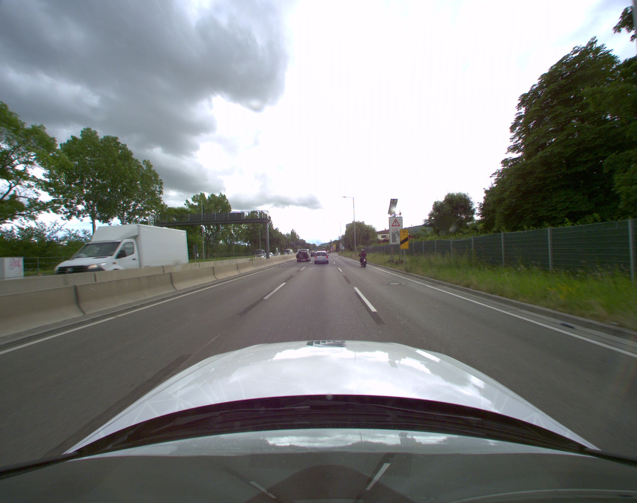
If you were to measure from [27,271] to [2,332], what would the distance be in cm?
2182

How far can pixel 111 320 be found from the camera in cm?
549

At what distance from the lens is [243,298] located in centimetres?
793

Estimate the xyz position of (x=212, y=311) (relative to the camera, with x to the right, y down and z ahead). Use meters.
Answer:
(-2.88, 1.59, 6.24)

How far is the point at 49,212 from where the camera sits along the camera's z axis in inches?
961

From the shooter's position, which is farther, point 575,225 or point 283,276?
point 283,276

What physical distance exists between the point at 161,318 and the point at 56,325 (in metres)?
1.85

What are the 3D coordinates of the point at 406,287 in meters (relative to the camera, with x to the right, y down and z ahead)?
(3.40, 1.51, 9.69)

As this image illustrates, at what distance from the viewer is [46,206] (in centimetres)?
2430

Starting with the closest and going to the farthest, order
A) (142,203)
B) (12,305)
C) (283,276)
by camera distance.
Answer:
(12,305), (283,276), (142,203)

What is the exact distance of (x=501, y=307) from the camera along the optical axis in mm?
6253

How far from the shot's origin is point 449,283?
9926 millimetres

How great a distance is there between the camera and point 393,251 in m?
32.3

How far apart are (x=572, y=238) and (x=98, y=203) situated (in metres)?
42.5

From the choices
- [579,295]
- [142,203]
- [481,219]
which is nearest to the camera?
[579,295]

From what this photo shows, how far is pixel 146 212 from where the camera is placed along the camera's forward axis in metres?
38.7

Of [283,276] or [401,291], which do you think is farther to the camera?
[283,276]

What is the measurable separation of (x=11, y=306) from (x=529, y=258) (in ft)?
52.9

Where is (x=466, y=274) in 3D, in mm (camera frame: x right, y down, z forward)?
(5760, 987, 9551)

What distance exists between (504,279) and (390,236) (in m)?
13.7

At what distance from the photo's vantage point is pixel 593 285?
20.0 ft

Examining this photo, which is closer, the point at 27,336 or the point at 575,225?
the point at 27,336

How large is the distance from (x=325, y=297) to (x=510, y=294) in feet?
17.9
